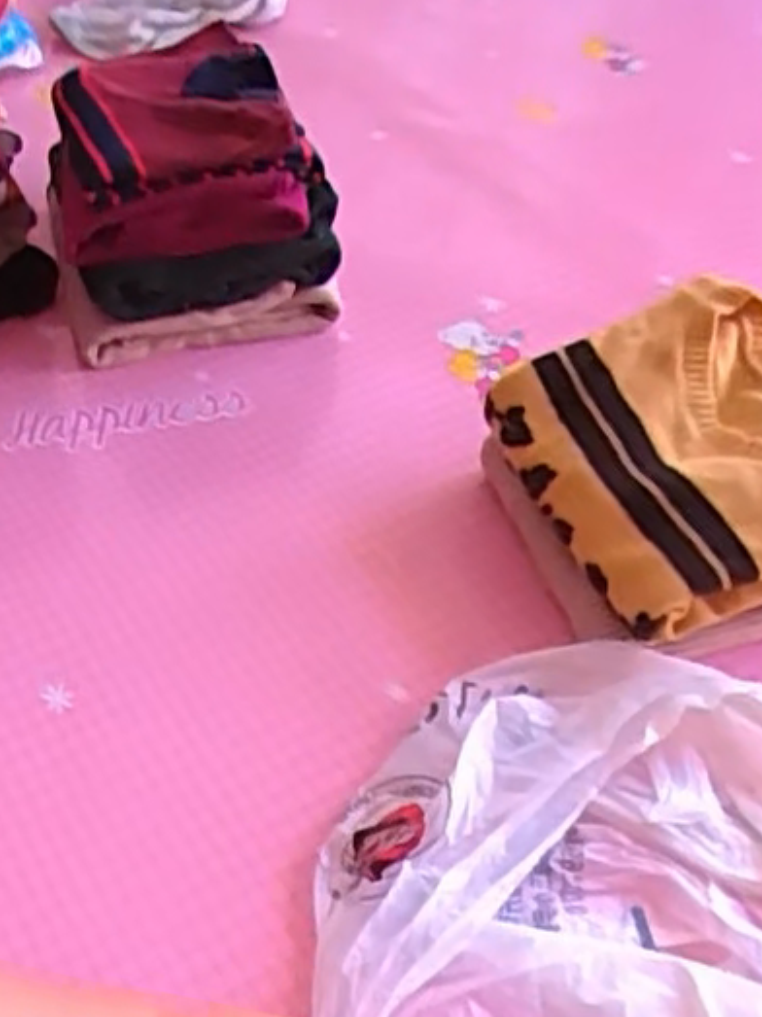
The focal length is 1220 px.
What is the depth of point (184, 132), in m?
0.963
